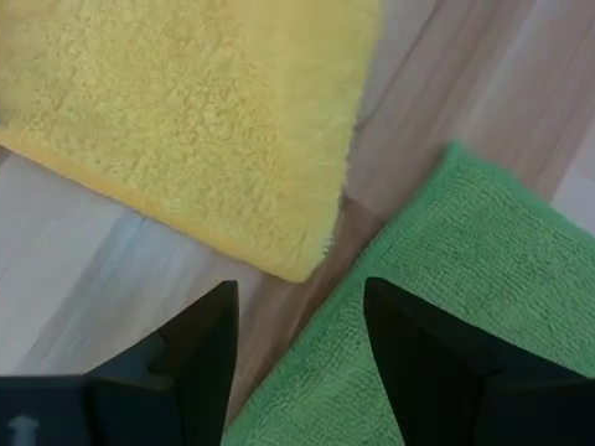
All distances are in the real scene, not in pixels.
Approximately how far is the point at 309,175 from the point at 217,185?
31mm

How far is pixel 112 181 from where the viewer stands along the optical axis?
12.8cm

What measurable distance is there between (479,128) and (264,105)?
83mm

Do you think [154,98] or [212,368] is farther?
[154,98]

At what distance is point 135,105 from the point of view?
0.131 m

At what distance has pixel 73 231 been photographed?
129mm

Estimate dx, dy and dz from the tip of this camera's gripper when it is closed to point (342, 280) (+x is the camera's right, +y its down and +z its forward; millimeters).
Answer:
(15, 0, 32)

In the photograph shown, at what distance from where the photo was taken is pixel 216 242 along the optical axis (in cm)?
13.2

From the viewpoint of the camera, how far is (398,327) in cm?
8.6

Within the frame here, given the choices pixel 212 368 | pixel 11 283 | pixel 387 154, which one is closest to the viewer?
pixel 212 368

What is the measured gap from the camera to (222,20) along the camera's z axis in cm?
13.8

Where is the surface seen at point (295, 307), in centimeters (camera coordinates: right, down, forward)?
(-0.1, 2.9, 13.9)

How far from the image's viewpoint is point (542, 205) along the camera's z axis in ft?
0.521

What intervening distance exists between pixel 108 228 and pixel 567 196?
6.72 inches

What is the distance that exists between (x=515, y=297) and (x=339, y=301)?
0.213ft

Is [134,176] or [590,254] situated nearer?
[134,176]

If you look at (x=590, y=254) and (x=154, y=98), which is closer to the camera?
(x=154, y=98)

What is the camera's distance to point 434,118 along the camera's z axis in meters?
0.157

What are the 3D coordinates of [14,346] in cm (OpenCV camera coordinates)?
(-9.2, 4.0, 12.2)

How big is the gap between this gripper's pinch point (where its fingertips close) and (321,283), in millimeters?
33

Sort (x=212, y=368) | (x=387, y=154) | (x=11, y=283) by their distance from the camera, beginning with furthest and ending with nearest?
(x=387, y=154) → (x=11, y=283) → (x=212, y=368)

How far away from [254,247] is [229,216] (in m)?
0.013

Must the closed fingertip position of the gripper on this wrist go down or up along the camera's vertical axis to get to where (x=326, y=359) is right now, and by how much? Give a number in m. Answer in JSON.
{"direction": "down", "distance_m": 0.026}

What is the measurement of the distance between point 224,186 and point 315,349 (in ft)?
0.206

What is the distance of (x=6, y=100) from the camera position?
0.405 ft

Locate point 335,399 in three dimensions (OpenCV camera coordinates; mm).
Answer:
(12, 59, 135)

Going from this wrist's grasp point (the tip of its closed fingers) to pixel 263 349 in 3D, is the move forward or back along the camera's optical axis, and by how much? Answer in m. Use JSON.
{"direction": "forward", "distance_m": 0.026}
